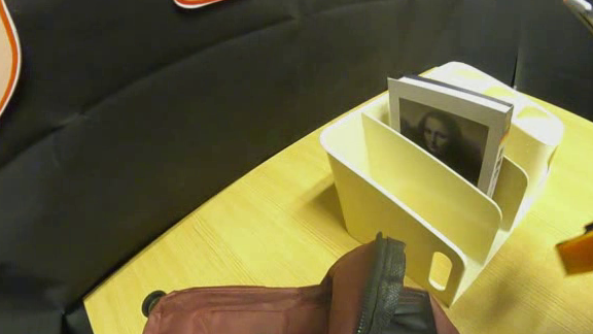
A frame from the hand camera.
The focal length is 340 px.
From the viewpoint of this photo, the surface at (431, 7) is 61.0 cm away.
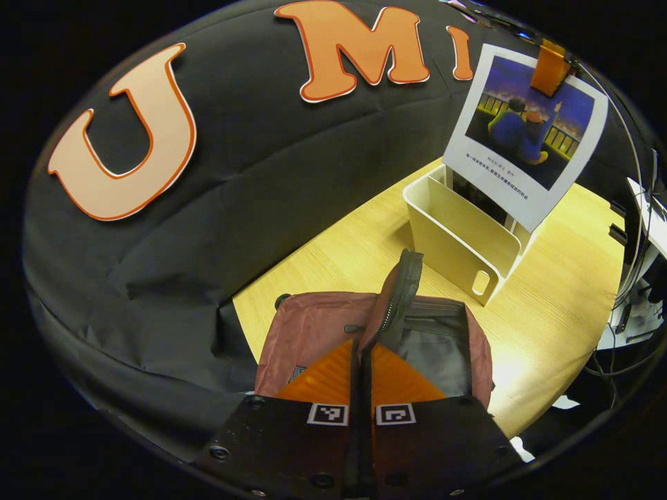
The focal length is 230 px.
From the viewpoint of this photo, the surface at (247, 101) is 24.9 cm away.
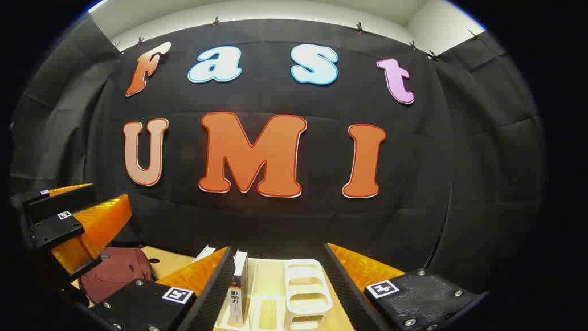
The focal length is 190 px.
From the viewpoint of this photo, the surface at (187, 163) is 58.1 cm away.
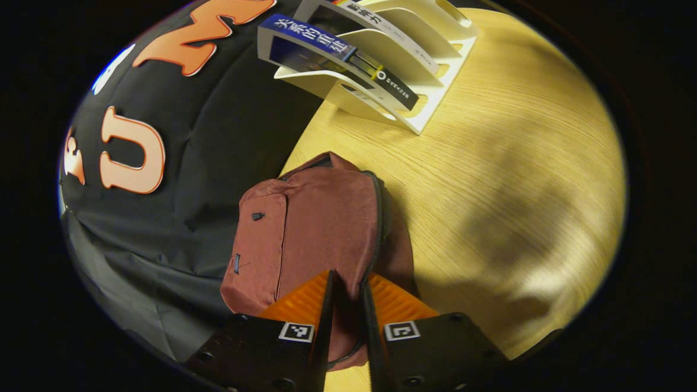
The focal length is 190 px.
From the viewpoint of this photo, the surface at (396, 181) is 22.7 cm away.
